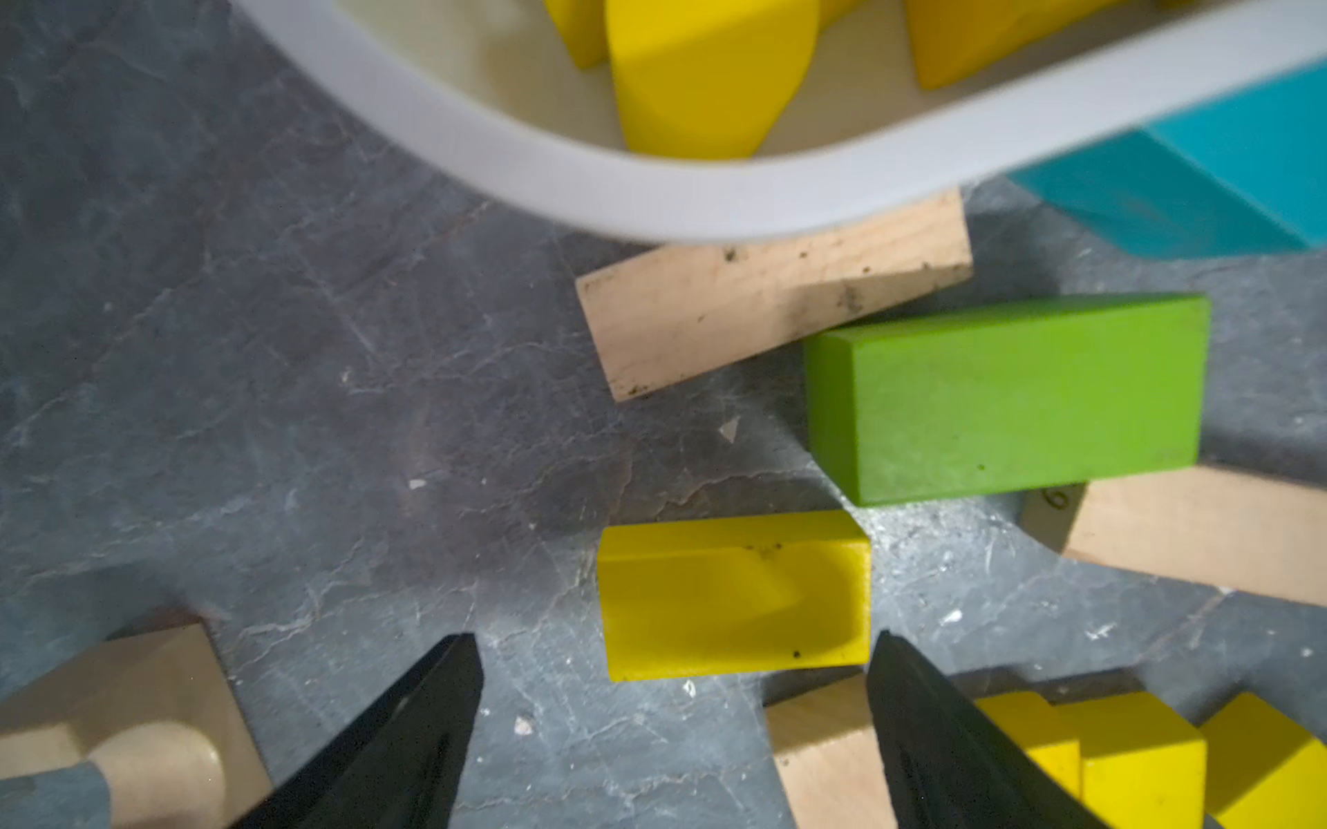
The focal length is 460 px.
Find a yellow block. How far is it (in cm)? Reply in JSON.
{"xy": [726, 594], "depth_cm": 9.9}
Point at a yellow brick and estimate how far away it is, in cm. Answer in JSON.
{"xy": [1144, 752], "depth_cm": 11.0}
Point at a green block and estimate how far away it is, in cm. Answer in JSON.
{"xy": [1043, 392], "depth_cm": 7.9}
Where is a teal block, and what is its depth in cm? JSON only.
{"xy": [1209, 182], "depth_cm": 7.4}
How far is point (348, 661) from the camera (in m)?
0.118
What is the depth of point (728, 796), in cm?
12.7
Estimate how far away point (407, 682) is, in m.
0.078
